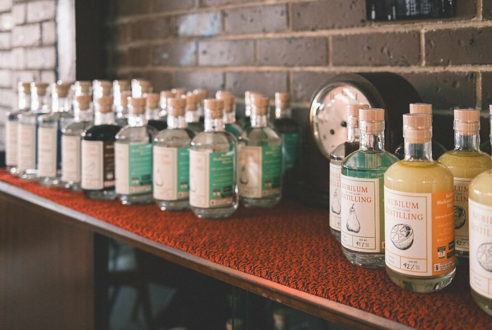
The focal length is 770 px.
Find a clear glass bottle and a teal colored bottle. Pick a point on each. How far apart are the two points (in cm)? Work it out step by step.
Clear glass bottle: pixel (419, 214), depth ≈ 93.2 cm
Teal colored bottle: pixel (365, 193), depth ≈ 101.5 cm
Difference in the image plane ≈ 5.7 cm
Depth difference = 101.5 - 93.2 = 8.3 cm
Total distance = √(difference in the image plane² + depth difference²) = √(5.7² + 8.3²) = 10.1 cm
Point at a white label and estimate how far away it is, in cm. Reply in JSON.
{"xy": [361, 215], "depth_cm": 102.1}
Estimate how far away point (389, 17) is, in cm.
131.9
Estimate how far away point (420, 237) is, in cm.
93.6
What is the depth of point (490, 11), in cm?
120.2
